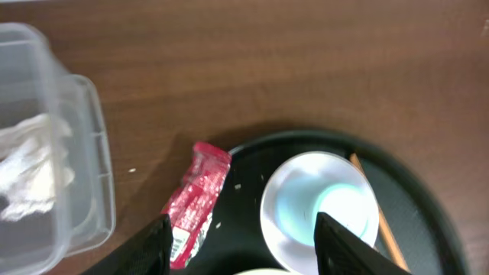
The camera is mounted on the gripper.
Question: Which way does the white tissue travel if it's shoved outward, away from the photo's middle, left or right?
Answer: Left

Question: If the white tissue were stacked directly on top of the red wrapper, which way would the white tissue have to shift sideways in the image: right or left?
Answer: Right

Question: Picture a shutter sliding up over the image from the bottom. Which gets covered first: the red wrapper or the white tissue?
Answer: The red wrapper

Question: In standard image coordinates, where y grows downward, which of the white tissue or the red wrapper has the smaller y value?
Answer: The white tissue

